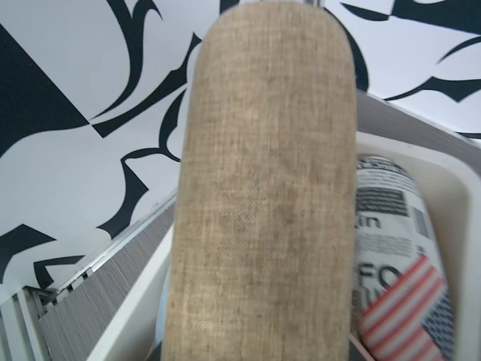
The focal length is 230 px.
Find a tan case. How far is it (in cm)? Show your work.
Location: (261, 195)
Opposite edges: (176, 204), (354, 214)
Size in pixels = √((354 - 176)² + (214 - 204)²) = 178 px
Real size ≈ 5.4 cm
Depth = focal length × real size / size in pixels = 230 × 5.4 / 178 = 7.0 cm
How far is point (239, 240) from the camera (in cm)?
6.4
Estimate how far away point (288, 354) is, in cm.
6.2
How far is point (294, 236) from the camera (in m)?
0.064
